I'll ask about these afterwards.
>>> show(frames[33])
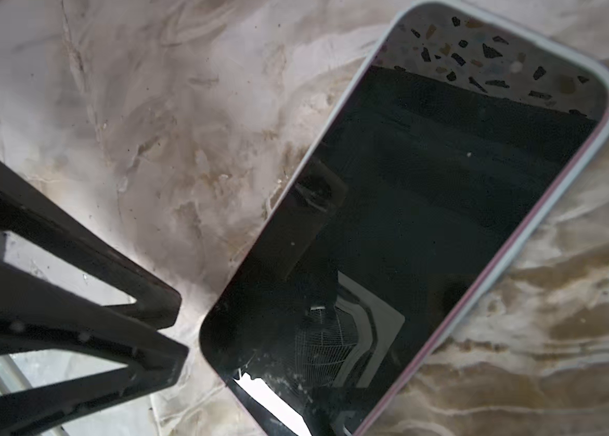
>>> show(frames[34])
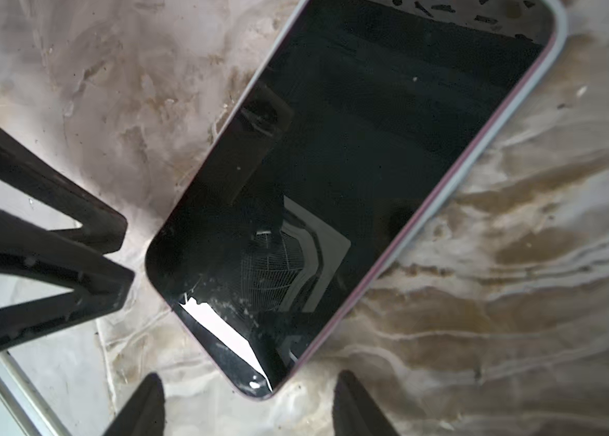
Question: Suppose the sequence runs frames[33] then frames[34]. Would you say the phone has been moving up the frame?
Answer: yes

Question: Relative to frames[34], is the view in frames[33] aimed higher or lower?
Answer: higher

